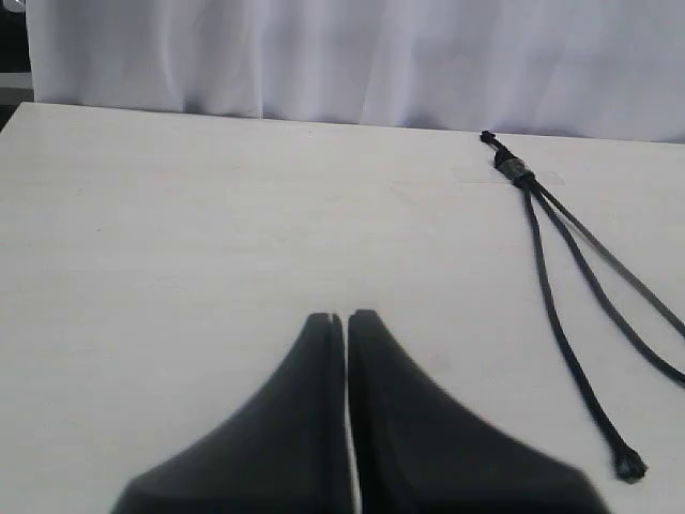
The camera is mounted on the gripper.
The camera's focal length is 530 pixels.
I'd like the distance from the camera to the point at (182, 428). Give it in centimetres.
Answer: Approximately 33.2 centimetres.
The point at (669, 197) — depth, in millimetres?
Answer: Approximately 671 millimetres.
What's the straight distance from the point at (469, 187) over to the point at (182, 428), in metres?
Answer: Approximately 0.418 metres.
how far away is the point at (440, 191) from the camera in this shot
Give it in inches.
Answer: Approximately 23.7 inches.
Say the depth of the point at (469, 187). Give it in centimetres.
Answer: Approximately 61.8 centimetres.
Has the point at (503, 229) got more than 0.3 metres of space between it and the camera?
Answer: Yes.
